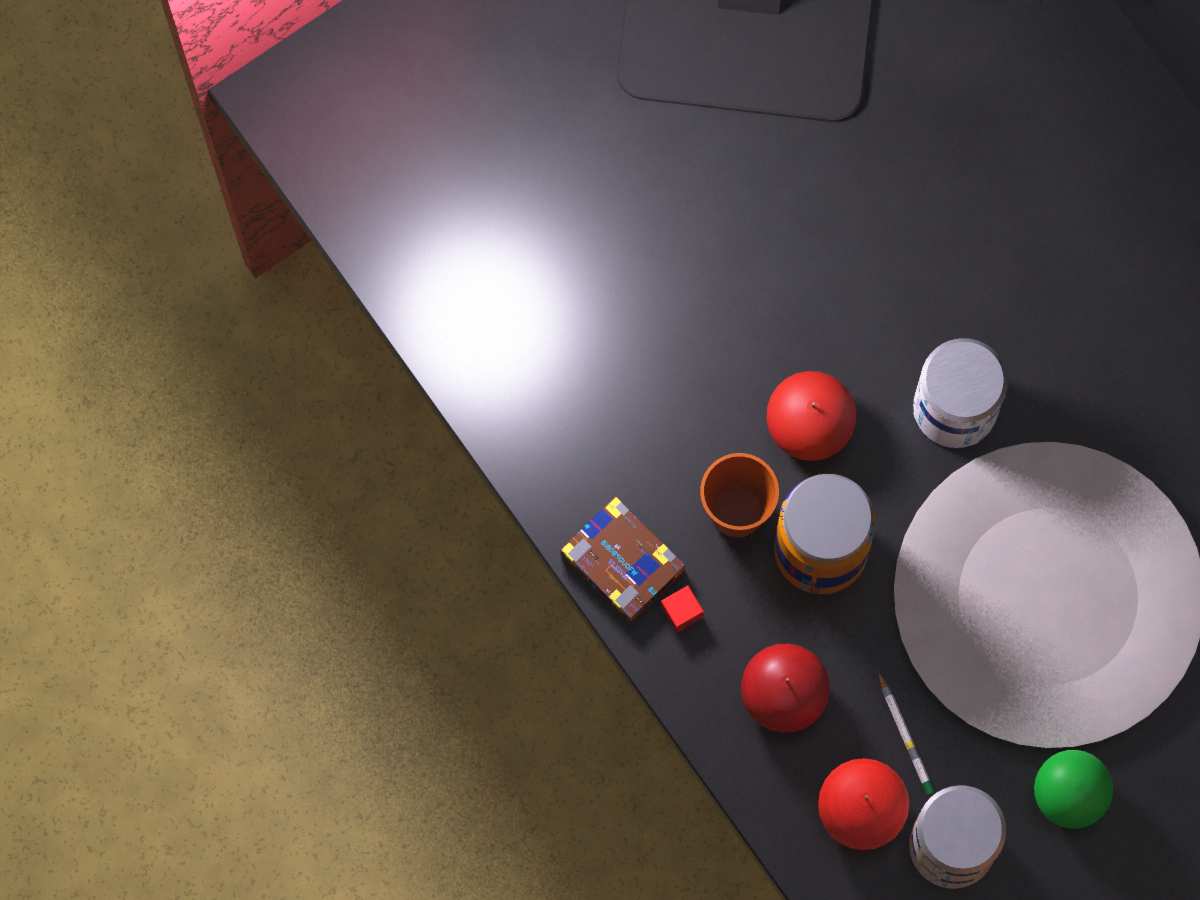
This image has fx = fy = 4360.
Estimate the distance between the camera and the pencil at (906,736).
12.3 feet
For this image, determine the depth of the jar at (824,533).
12.0 feet
Tell me the distance between the can at (960,393) and the pencil at (906,736).
1.0 feet
Find the depth of the can at (960,393).
12.2 feet
Which sits in front relative to the camera, the cube at (682,609) or pixel (248,561)?
The cube at (682,609)
Order pixel (1009,626) and pixel (179,685) by distance to the camera: which is closest?
Pixel (1009,626)
Tell me the distance between the camera and pixel (1005,393).
12.2 feet
